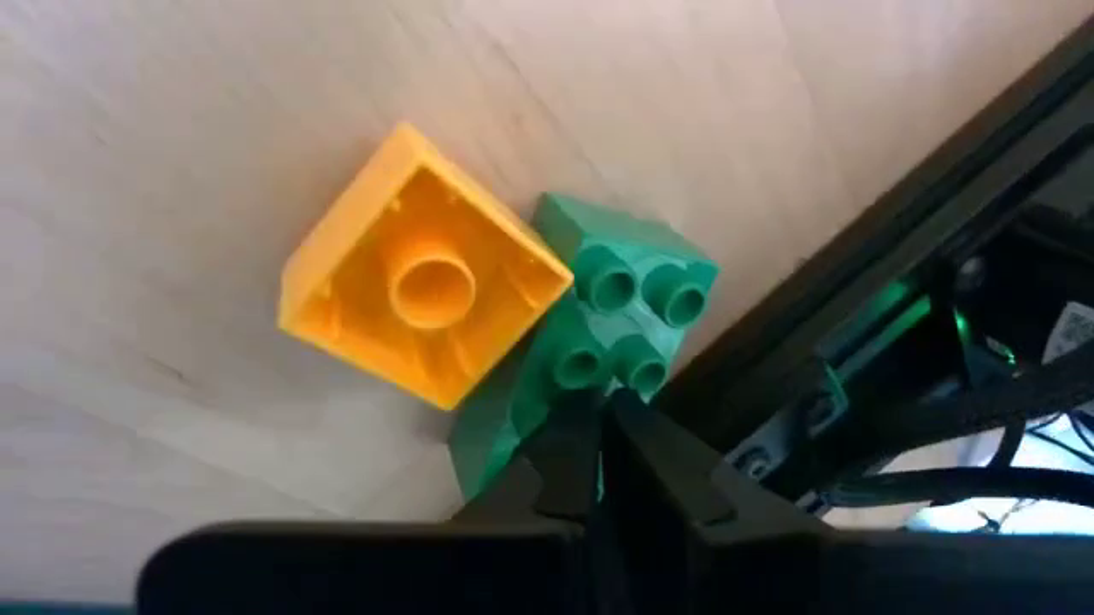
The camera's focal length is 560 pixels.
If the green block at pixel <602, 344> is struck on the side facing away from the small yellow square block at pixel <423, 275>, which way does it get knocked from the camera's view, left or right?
left
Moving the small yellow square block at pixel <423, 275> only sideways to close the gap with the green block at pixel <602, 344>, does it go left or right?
right
